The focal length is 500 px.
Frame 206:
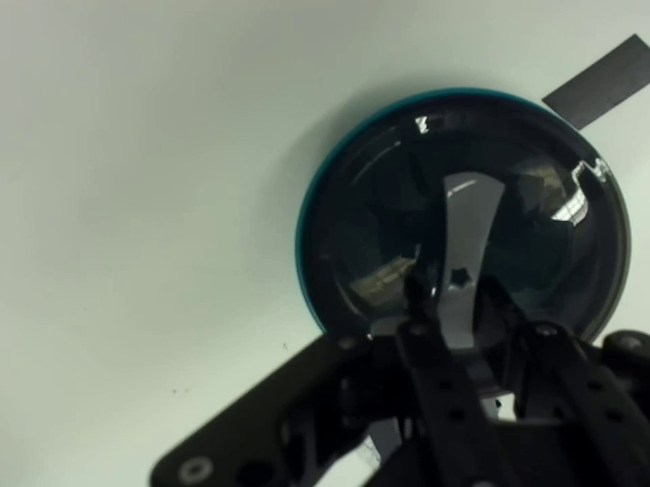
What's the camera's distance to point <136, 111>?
0.199m

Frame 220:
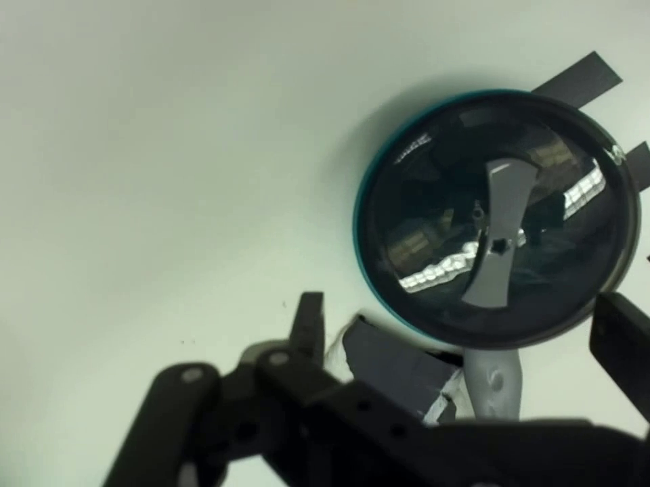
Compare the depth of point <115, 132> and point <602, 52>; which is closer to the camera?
point <602, 52>

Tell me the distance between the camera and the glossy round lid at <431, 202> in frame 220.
0.198m

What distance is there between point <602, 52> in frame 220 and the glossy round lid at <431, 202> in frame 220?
0.098m

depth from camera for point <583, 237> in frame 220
0.194m

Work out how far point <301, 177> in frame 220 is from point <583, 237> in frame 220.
0.125m

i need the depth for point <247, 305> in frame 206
0.221m

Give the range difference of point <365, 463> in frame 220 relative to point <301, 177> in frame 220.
-0.152m

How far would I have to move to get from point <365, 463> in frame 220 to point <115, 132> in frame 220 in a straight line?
0.204m

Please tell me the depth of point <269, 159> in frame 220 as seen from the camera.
0.233m

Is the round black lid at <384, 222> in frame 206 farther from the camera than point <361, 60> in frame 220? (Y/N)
N

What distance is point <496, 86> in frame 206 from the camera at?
0.178m

